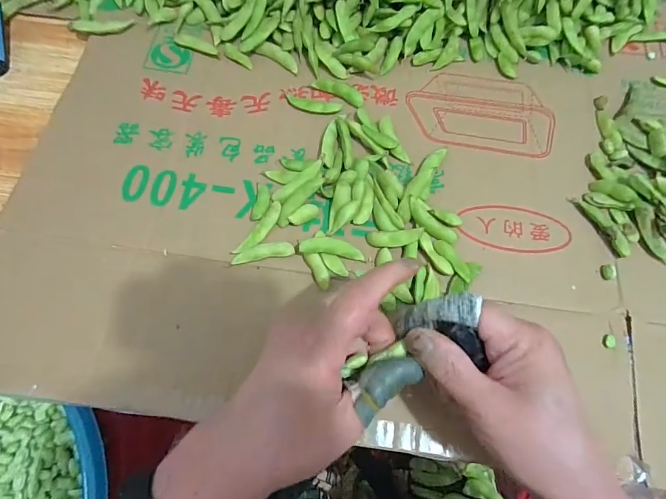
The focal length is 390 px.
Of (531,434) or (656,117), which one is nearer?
(531,434)

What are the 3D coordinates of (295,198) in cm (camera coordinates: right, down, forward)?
(-3.1, -4.2, 32.0)

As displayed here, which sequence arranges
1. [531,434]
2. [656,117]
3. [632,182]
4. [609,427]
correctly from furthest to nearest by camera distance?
[656,117] → [632,182] → [609,427] → [531,434]

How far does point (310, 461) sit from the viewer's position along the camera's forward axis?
0.206m

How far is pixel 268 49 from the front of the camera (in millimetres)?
376

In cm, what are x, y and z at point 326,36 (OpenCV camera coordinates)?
(-0.7, -20.8, 38.2)

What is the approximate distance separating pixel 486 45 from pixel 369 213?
22.9 cm

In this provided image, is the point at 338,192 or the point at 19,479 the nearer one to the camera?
the point at 338,192

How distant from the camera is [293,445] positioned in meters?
0.200

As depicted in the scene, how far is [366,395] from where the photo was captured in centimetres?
21.8

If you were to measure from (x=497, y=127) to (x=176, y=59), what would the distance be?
0.313 metres

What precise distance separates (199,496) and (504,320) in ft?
0.614

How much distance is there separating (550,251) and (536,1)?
0.253 m

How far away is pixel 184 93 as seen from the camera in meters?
0.363

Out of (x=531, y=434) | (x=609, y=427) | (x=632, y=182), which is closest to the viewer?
(x=531, y=434)

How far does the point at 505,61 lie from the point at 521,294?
23.7 cm

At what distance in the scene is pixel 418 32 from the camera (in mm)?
378

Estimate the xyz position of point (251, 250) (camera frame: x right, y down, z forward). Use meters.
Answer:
(-0.064, 0.001, 0.309)

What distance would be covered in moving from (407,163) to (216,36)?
0.225 meters

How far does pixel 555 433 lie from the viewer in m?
0.188

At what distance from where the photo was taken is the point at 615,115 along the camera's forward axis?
0.370m

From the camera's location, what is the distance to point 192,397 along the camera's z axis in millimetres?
272

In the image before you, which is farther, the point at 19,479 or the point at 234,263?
the point at 19,479
